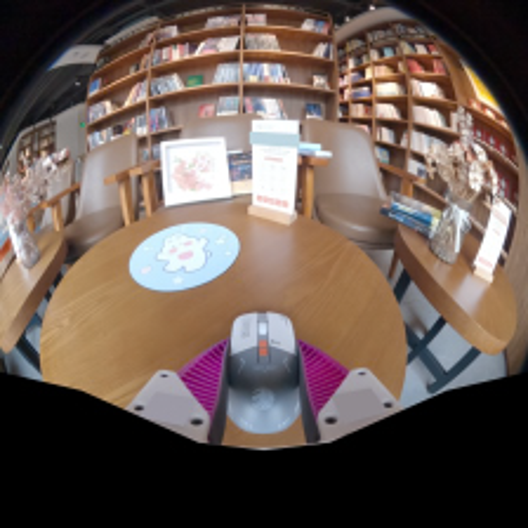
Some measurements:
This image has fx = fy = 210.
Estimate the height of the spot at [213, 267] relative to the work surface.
0.000 metres
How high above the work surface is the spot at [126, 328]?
0.000 metres
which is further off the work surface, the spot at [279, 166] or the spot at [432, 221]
the spot at [279, 166]
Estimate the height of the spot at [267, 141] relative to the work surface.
0.168 metres
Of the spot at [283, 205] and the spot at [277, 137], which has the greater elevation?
the spot at [277, 137]
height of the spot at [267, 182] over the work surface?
0.077 metres
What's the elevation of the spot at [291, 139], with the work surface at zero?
0.176 metres
